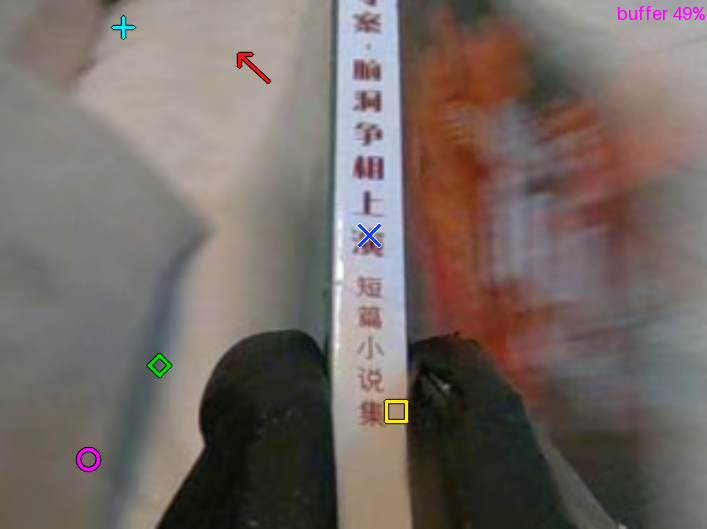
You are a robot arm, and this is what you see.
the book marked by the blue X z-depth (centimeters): 10
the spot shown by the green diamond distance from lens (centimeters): 44
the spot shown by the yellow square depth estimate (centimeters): 9
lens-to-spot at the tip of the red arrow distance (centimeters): 84
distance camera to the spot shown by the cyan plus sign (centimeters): 97
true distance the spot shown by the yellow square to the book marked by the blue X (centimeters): 2
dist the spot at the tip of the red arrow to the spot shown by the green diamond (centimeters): 48
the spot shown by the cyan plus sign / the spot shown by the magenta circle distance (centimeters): 78
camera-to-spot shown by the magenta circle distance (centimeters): 31
